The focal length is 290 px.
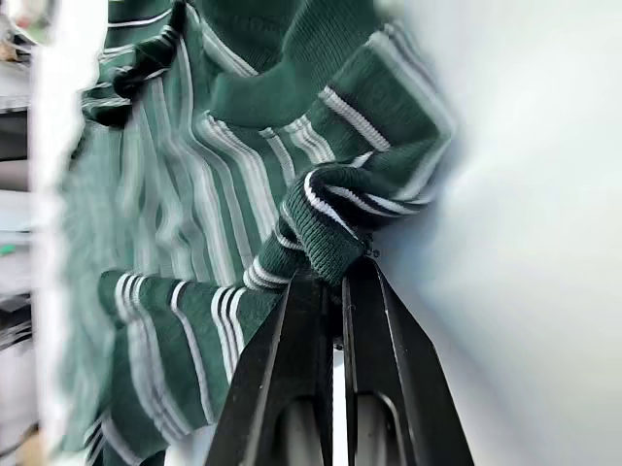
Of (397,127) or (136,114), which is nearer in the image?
(397,127)

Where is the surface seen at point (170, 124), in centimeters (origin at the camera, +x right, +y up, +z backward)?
(-10.1, 8.3, -19.6)

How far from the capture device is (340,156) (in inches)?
3.72

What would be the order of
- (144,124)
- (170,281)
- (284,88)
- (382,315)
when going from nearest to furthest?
(382,315), (284,88), (170,281), (144,124)

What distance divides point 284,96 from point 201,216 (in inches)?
2.79

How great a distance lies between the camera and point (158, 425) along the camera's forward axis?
0.152m

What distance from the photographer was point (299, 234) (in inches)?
3.04

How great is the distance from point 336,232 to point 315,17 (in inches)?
2.78

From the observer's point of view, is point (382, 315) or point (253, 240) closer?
point (382, 315)

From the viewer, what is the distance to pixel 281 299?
70 mm

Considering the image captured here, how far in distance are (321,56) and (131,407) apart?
0.182m

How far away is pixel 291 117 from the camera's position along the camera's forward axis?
11.3cm

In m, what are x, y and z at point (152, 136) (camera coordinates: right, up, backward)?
(-0.122, 0.082, -0.212)

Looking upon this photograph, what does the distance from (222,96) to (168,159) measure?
0.233 ft

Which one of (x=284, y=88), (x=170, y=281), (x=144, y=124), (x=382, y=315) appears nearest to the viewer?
(x=382, y=315)

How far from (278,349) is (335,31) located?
9.4cm

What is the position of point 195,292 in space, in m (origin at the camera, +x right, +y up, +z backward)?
(-0.061, -0.021, -0.142)

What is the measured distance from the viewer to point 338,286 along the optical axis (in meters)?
0.075

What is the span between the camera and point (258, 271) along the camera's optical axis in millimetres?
98

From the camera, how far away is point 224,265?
136 millimetres

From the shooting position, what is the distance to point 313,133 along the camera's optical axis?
0.102m

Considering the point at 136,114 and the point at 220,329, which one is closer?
the point at 220,329

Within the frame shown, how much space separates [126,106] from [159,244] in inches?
5.55
